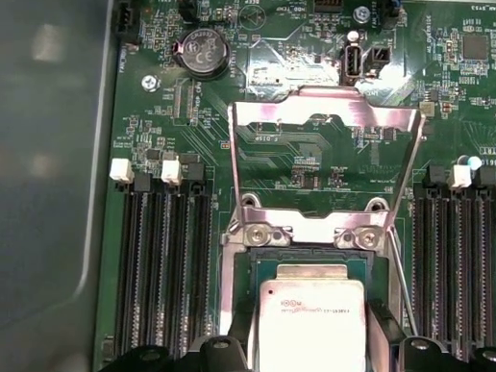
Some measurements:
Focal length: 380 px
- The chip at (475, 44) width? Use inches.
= 0.5
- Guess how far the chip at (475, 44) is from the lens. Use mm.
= 172
